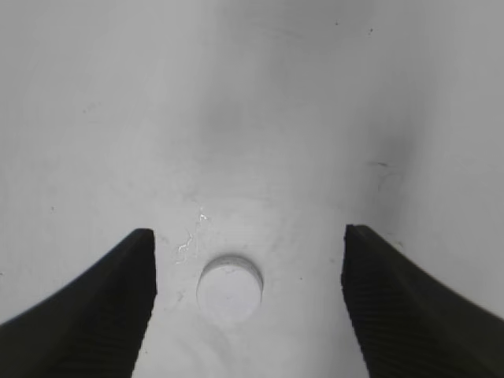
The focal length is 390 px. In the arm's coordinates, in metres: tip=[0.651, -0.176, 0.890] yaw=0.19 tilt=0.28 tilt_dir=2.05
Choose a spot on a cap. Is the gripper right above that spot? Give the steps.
Cap: at (229, 287)
Where the gripper would land: (262, 189)
Offset right in the image ≈ -0.020 m
Offset up in the image ≈ -0.059 m
Image right, in the arm's axes = (cos(yaw), sin(yaw)) = (cos(0.19), sin(0.19)) = (0.982, 0.189)
Image up, in the arm's axes = (-sin(yaw), cos(yaw)) = (-0.189, 0.982)
Move = offset right × image right + offset up × image up = -0.020 × (0.982, 0.189) + (-0.059) × (-0.189, 0.982) = (-0.008, -0.062) m
New position = tip + move = (0.651, -0.176) + (-0.008, -0.062) = (0.643, -0.238) m
Length of the move = √((-0.008)² + (-0.062)²) = 0.063 m
Lined up (within 0.02 m)? 0.063 ≥ 0.02, so no
